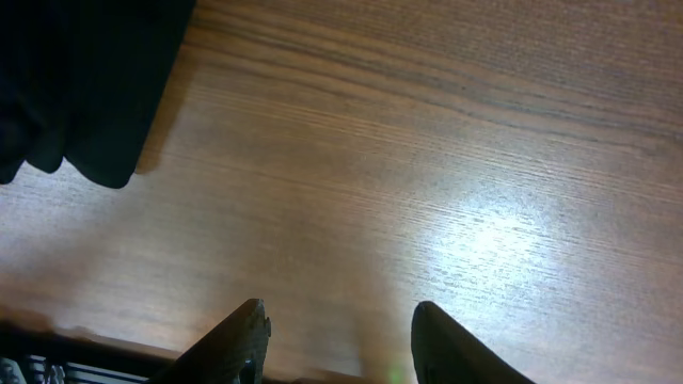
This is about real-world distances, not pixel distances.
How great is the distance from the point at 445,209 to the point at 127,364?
368 mm

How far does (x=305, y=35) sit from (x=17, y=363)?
1.472ft

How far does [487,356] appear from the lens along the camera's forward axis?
0.062m

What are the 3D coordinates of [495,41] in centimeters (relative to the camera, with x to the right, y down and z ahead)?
(9.0, -8.6, 19.7)

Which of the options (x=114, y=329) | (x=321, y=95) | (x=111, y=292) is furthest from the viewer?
(x=114, y=329)

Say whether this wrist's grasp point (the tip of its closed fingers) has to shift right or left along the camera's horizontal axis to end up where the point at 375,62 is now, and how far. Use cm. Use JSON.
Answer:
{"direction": "right", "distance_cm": 2.2}

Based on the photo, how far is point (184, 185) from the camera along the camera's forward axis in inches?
10.38

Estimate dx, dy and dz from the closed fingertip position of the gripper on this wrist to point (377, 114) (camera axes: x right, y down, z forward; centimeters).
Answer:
(2.5, -8.4, 12.9)

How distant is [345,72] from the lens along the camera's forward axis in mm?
213

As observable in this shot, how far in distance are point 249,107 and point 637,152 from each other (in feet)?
0.826

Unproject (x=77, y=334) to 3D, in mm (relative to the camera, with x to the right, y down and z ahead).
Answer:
(-279, 154, 366)

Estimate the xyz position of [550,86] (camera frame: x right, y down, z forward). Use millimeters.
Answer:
(127, -62, 205)

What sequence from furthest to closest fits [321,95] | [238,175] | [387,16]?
1. [238,175]
2. [321,95]
3. [387,16]

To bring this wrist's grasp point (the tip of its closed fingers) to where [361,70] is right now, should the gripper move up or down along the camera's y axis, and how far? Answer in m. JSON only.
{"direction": "up", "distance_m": 0.108}

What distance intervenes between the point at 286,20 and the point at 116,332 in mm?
354

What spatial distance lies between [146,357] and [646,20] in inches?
19.62

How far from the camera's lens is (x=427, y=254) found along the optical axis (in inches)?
10.66

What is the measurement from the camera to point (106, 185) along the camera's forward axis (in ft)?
0.855

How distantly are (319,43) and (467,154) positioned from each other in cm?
11.9

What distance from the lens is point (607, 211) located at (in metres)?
0.239

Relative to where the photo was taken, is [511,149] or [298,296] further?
[298,296]

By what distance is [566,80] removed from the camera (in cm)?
20.3

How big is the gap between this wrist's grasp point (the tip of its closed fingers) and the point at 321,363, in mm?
287

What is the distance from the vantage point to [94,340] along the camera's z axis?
1.208ft

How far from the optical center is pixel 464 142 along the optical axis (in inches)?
8.90

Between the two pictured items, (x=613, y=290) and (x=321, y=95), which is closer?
(x=321, y=95)

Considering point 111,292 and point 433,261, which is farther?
point 111,292
